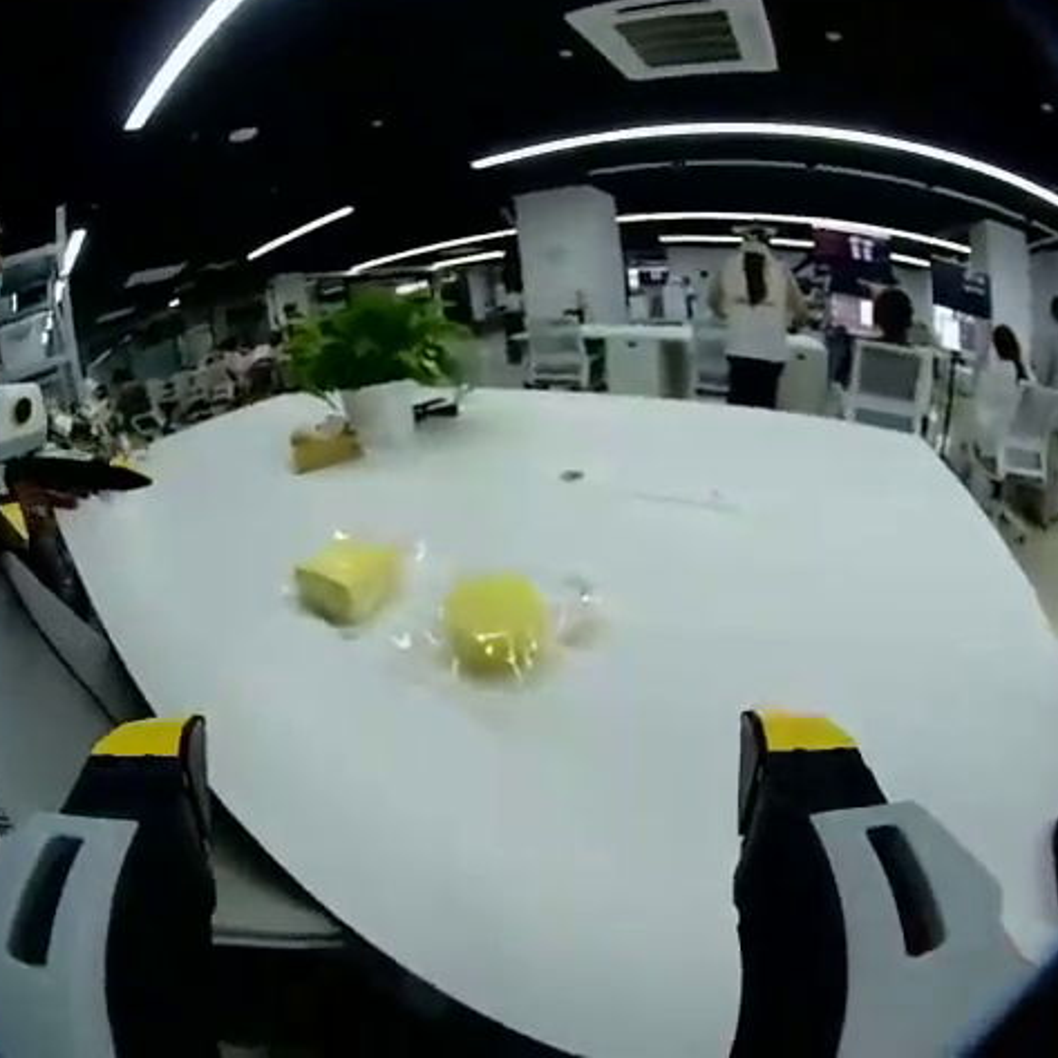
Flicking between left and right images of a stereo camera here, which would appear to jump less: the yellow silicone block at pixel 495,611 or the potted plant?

the potted plant

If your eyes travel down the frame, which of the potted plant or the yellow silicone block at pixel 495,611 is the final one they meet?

the yellow silicone block

